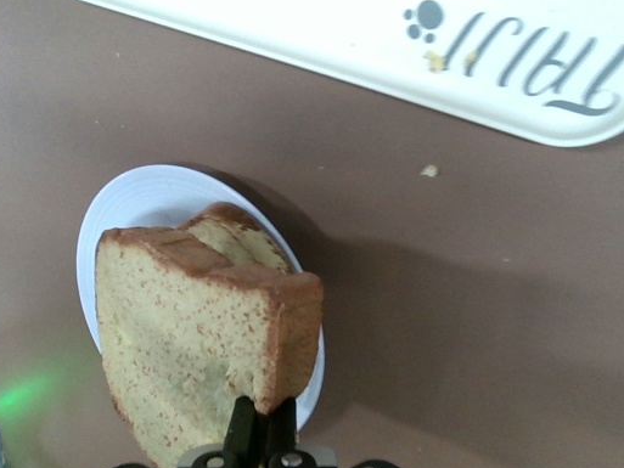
> What is the distance between the camera and point [220, 112]? I need it in mm.
~309 millimeters.
> Between the plate seen at [119, 207] and point [54, 41], what's the distance? I need it in mm.
~148 millimeters.
> Locate a can with one point.
Can't see any can.
> Locate a slice and estimate the distance from the camera (mm).
[203, 334], 170 millimeters
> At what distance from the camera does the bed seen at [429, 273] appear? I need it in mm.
No bed in view.
